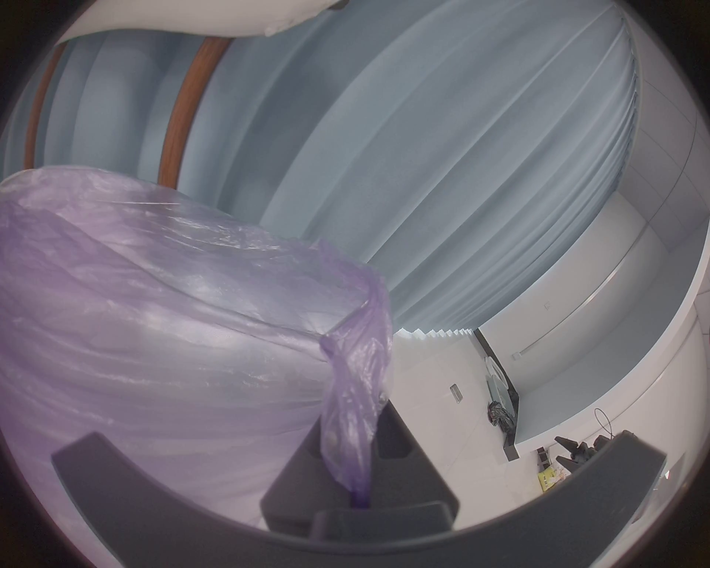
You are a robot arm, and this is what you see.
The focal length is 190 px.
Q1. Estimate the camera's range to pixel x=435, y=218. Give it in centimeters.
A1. 42.5 centimeters

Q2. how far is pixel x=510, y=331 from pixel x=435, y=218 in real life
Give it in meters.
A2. 2.336 meters

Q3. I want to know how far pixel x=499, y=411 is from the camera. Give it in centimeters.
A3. 110.9 centimeters

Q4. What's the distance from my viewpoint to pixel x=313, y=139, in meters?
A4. 0.207 meters

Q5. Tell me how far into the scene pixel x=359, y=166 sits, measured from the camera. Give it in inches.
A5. 12.1 inches

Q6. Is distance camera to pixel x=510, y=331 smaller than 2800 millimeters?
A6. yes

